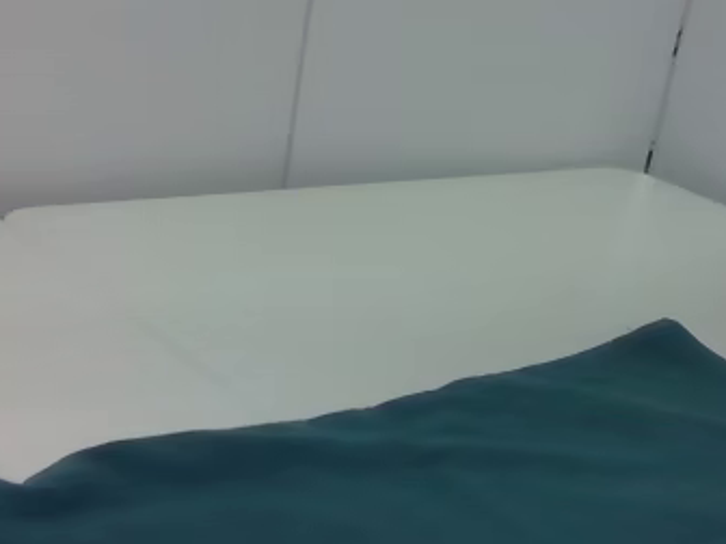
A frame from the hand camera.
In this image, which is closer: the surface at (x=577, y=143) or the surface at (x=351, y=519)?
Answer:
The surface at (x=351, y=519).
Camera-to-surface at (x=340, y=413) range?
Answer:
Approx. 23.1 inches.
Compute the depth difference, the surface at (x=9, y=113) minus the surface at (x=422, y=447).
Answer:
Approx. 10.1 inches.
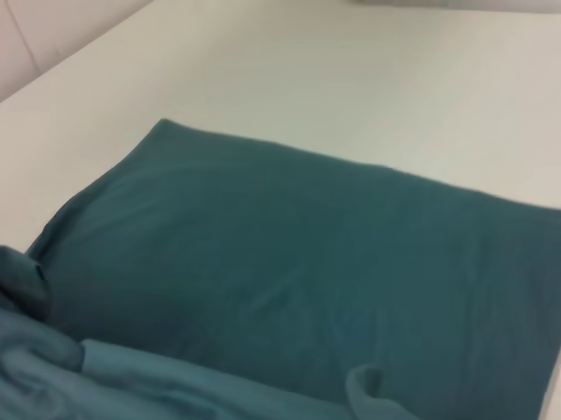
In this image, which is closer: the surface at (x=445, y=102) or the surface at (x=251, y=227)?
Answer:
The surface at (x=251, y=227).
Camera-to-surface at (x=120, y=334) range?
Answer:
Approx. 18.6 inches.
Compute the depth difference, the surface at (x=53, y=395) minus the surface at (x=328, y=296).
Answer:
Approx. -2.5 inches.
